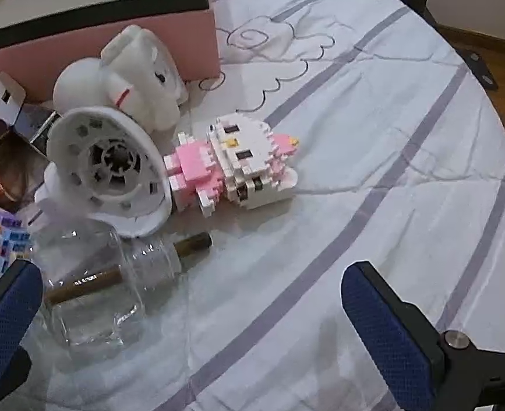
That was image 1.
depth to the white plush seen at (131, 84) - 14.5 centimeters
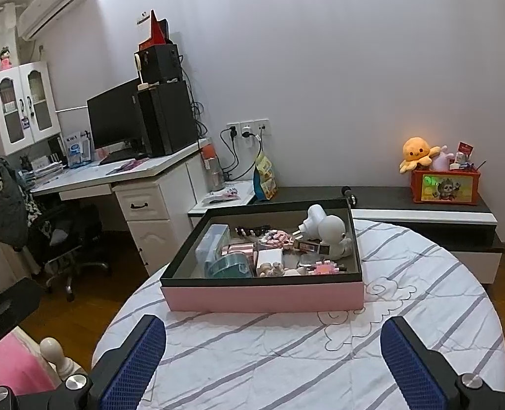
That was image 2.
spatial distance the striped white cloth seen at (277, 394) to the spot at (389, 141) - 137.1 centimeters
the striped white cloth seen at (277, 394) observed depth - 26.4 centimeters
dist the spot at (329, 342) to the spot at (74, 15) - 257.6 centimeters
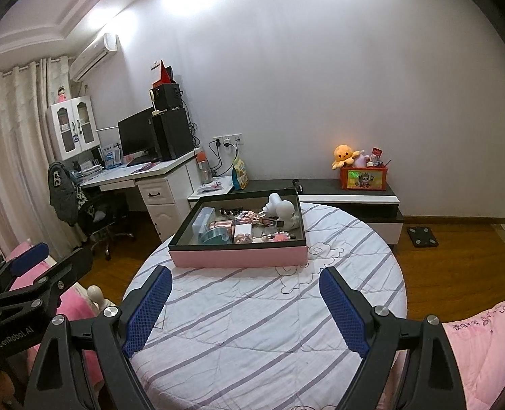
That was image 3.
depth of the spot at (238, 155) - 158.7 centimeters
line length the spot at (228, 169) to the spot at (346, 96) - 107.1 centimeters
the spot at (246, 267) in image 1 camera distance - 14.3 centimeters
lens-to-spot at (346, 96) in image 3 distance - 118.2 centimeters
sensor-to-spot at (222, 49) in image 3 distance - 122.6 centimeters
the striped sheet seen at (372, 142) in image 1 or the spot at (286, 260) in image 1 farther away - The striped sheet seen at (372, 142) in image 1
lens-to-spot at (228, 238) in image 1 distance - 14.9 centimeters
